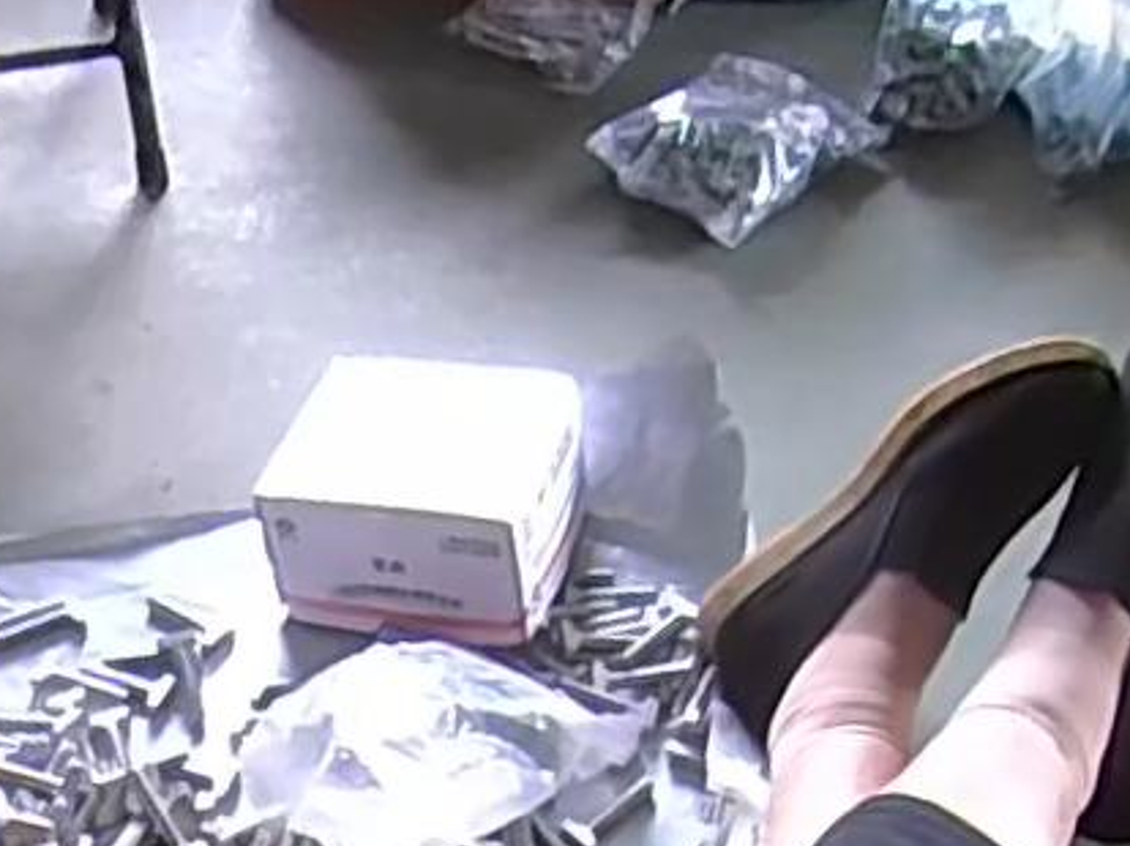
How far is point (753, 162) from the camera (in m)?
1.17
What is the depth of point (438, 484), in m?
0.85
